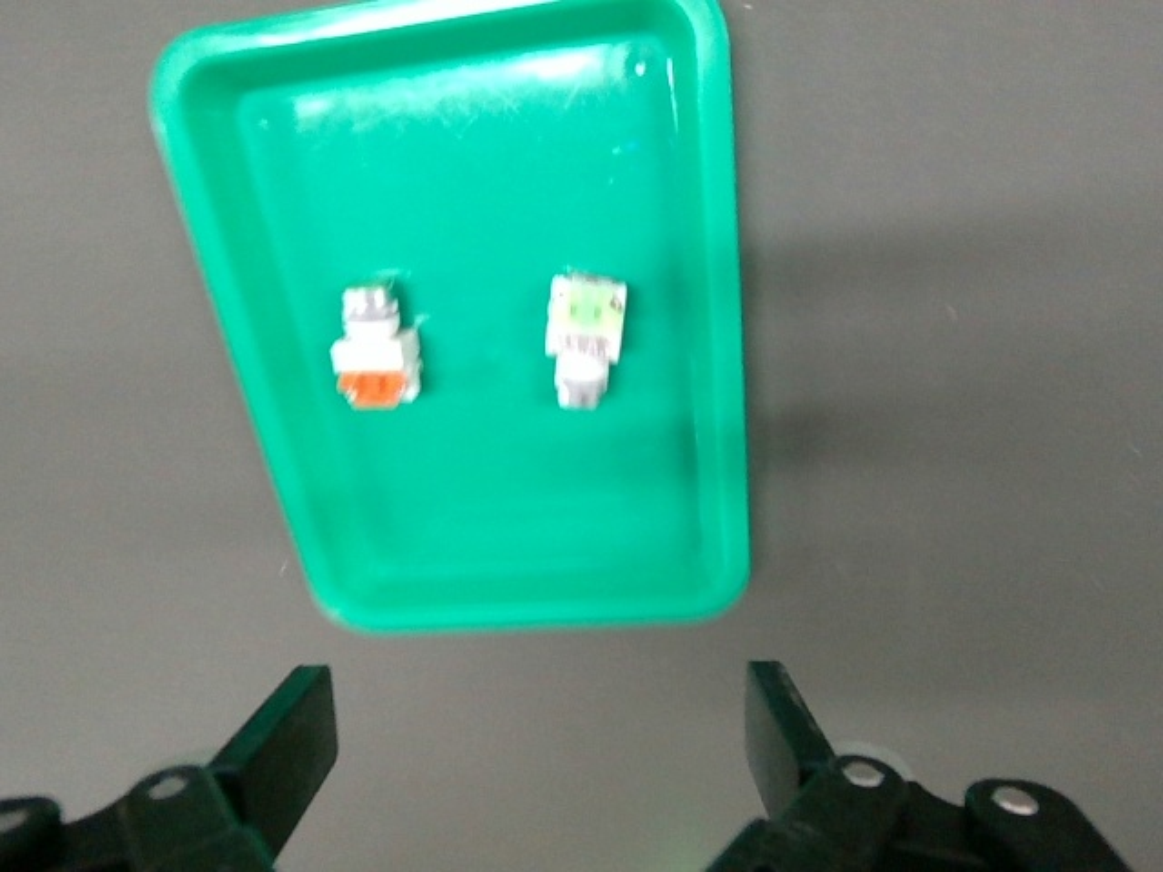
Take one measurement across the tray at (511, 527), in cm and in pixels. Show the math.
Real size: about 26.5 cm
Opposite edges: (221, 322), (740, 303)
Size in pixels = sqrt((740 - 221)^2 + (322 - 303)^2) = 519 px
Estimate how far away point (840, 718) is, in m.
0.471
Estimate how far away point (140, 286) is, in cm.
39.1
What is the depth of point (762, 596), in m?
0.437
